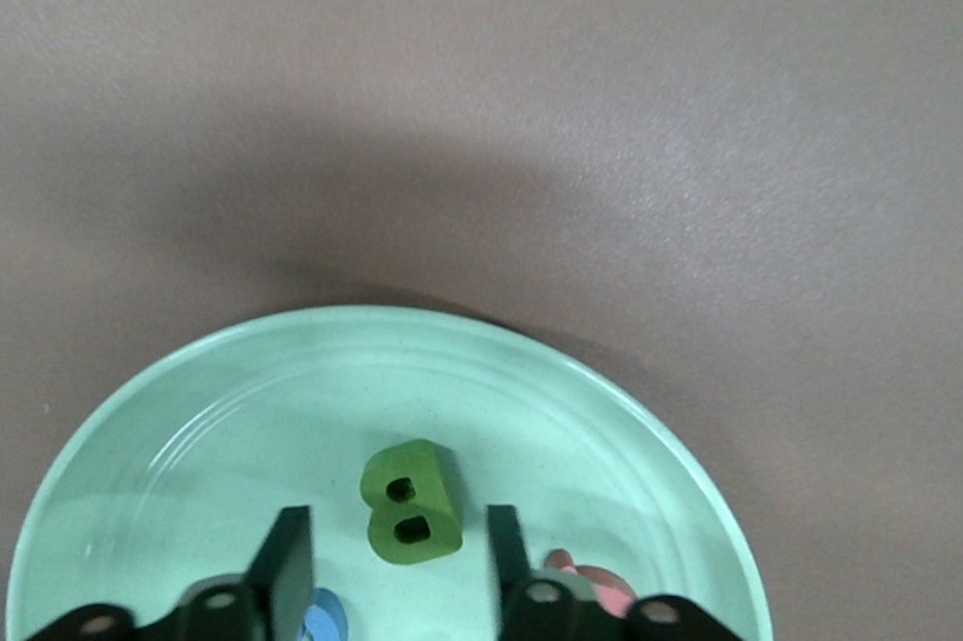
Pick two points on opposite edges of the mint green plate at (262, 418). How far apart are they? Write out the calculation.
Actual span ≈ 17.1 cm
Edges: (34, 504), (725, 504)
Span in pixels = 725 − 34 = 691 px
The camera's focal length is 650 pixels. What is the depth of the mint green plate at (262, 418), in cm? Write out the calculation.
Depth = focal length × actual span ÷ span in pixels = 650 × 17.1 ÷ 691 = 16.1 cm
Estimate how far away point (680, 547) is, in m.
0.167
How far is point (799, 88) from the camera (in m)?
0.158
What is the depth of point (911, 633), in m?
0.179
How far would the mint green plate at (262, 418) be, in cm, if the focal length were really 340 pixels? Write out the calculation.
Depth = focal length × actual span ÷ span in pixels = 340 × 17.1 ÷ 691 = 8.4 cm
